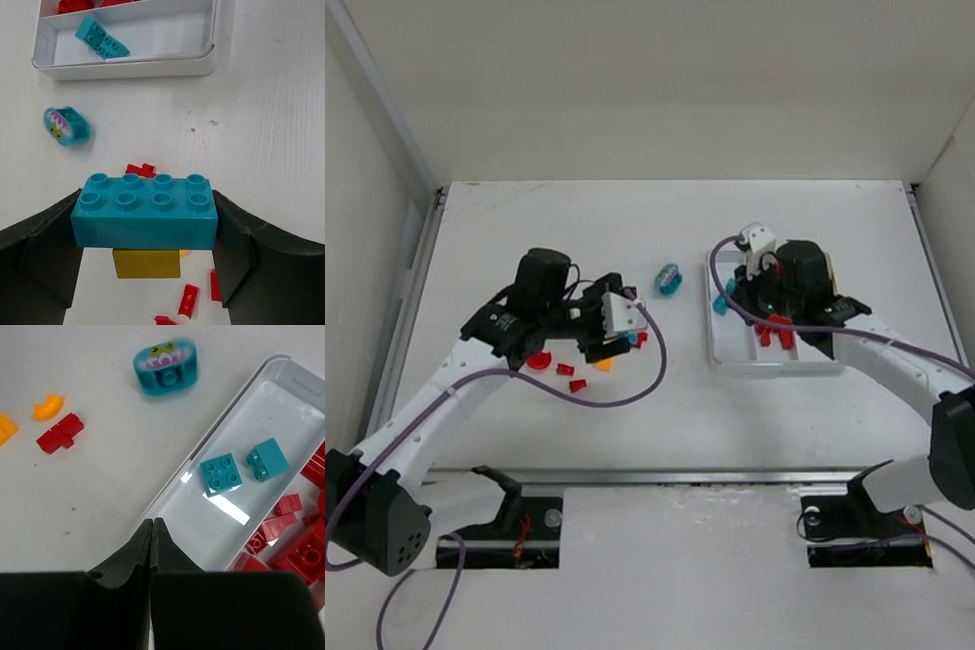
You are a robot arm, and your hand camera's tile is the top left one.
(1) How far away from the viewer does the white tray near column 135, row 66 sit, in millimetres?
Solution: 335 mm
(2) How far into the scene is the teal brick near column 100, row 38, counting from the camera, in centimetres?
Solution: 38.2 cm
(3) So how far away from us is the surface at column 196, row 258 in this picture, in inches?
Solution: 12.7 in
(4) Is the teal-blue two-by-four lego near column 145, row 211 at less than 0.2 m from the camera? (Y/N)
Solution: Y
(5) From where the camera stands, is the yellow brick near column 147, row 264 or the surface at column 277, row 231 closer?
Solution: the surface at column 277, row 231
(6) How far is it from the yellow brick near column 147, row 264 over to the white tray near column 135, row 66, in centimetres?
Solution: 27.0 cm
